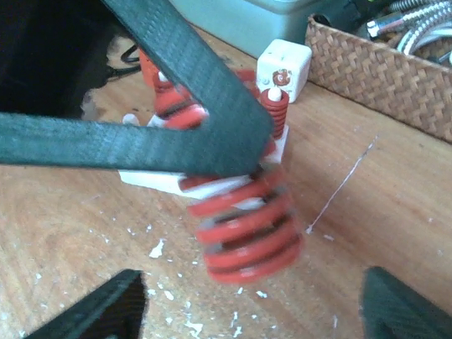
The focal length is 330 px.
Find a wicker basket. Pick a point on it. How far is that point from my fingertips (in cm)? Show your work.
Where the fingertips would meet: pixel (254, 283), depth ≈ 9.6 cm
Wicker basket: pixel (439, 101), depth ≈ 36.5 cm
Forward = object depth − fingertip depth = 36.5 − 9.6 = 26.9 cm
Right of the fingertips ≈ 21.2 cm
Down from the fingertips ≈ -11.2 cm
Total distance = √(forward² + right² + down²) = √(26.9² + 21.2² + (-11.2)²) = 36.0 cm
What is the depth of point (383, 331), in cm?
8.3
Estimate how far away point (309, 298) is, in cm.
27.1
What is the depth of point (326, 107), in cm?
43.5
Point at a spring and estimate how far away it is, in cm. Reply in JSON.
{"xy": [251, 242], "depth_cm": 7.9}
